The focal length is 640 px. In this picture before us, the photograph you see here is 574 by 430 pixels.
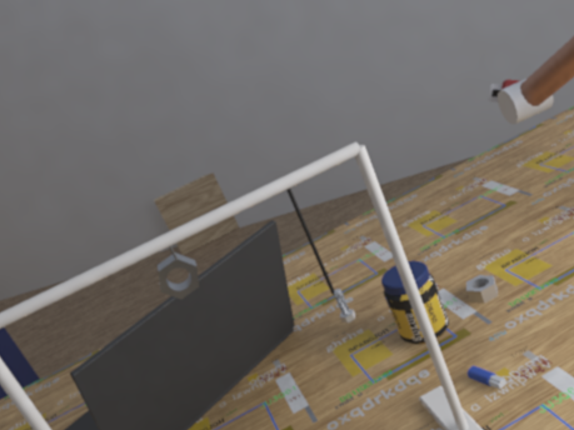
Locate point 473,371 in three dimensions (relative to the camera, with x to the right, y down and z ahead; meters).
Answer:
(0.218, 0.184, 0.729)

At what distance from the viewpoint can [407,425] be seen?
0.711 m

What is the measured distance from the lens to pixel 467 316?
85.4 centimetres

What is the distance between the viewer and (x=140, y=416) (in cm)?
79.8

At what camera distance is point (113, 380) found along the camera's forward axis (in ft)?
2.445

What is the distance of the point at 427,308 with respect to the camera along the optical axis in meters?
0.814

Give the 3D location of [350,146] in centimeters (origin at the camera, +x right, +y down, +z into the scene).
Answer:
(5.5, -5.8, 54.5)

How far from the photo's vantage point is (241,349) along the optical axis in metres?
0.917

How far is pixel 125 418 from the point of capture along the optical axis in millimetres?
779

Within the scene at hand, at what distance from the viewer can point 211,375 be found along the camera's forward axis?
882 mm

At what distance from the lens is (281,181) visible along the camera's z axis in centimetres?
53.6
